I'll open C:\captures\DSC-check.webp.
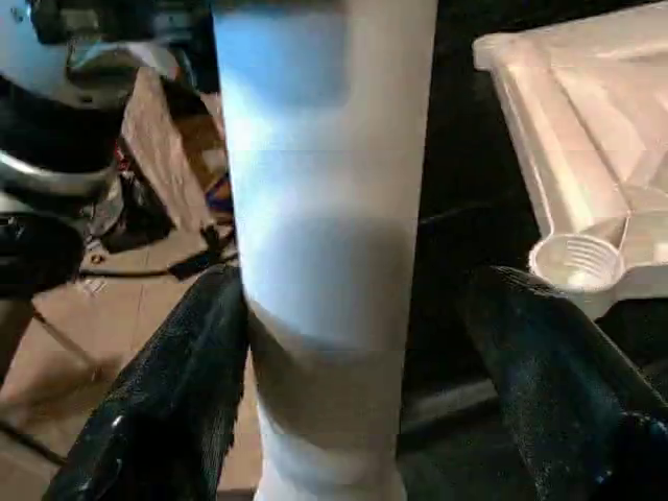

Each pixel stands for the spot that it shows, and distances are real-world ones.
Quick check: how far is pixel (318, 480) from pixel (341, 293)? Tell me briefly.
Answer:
Somewhere around 5.8 cm.
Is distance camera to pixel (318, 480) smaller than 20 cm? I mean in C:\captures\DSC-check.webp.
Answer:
yes
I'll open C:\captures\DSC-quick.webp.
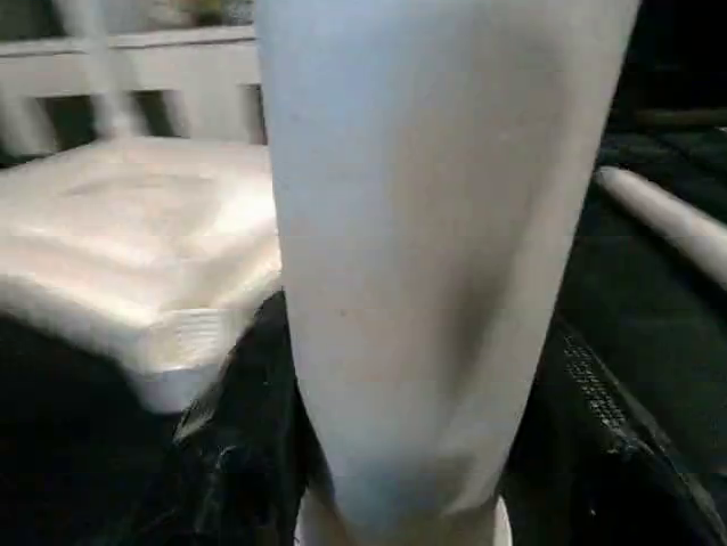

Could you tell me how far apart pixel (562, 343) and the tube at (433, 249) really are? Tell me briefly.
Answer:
Roughly 3.7 cm in a straight line.
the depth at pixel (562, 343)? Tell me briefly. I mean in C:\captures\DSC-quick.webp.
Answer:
Roughly 7.3 cm from the viewpoint.
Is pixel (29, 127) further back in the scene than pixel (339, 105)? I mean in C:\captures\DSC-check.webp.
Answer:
yes
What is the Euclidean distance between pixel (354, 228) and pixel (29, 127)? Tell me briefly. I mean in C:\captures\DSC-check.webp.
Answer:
roughly 22.7 cm
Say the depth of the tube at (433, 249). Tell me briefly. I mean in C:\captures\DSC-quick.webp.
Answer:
It's 5.0 cm away.
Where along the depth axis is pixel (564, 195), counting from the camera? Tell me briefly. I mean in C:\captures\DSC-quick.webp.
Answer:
It's 5.1 cm away.
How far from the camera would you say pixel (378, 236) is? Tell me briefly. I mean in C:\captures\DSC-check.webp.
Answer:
Around 7.7 cm.
